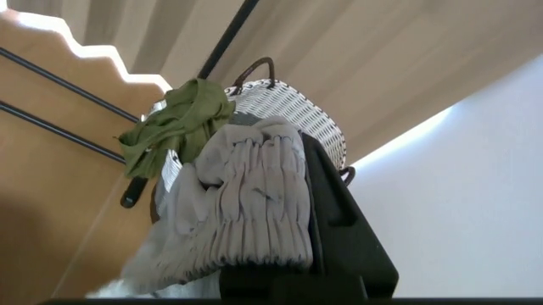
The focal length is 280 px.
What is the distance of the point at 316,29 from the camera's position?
2.752 feet

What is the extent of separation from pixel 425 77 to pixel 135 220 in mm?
960

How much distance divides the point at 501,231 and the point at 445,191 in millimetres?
171

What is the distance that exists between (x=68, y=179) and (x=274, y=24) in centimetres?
70.9

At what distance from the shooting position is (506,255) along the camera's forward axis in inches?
29.62

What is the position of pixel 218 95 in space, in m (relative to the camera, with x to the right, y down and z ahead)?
(-0.090, -0.099, 0.467)

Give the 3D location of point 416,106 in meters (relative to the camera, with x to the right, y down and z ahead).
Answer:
(0.493, -0.163, 0.940)

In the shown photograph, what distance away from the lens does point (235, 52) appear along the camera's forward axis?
3.041 ft

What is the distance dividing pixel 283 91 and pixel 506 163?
2.176ft

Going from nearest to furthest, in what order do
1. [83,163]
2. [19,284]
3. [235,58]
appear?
1. [19,284]
2. [83,163]
3. [235,58]

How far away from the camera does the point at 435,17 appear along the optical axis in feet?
2.43

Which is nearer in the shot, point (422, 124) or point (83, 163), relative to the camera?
point (83, 163)

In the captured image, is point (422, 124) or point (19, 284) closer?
point (19, 284)

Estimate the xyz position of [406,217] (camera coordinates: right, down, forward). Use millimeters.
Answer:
(449, 211, 916)

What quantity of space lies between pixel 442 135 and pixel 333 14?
52.1 cm

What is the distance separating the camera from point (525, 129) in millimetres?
752

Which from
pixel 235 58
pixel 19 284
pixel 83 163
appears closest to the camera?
pixel 19 284

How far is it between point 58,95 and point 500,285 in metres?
1.32

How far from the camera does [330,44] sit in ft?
2.84

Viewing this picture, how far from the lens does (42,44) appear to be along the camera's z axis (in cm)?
77.5

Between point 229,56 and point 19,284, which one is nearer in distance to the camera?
point 19,284

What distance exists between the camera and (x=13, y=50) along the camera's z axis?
0.72 metres

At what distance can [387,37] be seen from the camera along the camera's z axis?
0.81 m
